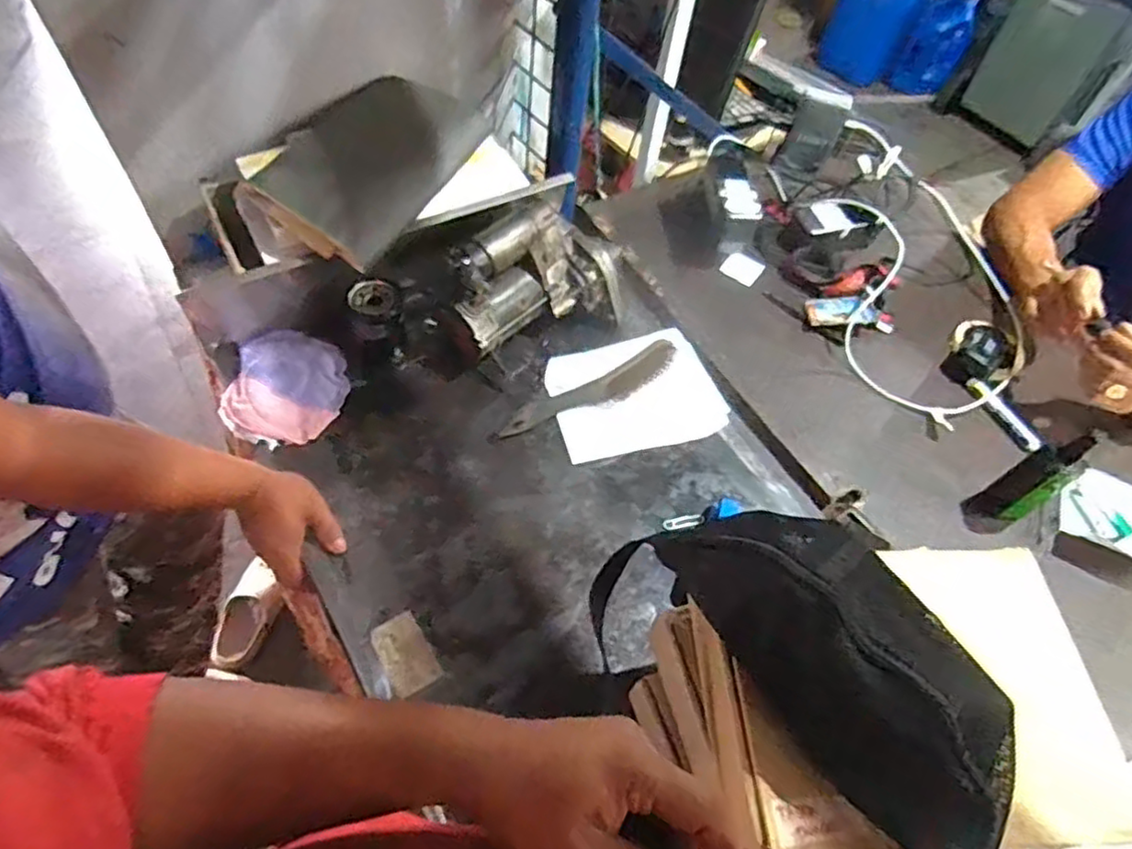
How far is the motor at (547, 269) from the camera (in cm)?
85.4
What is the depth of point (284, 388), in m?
0.814
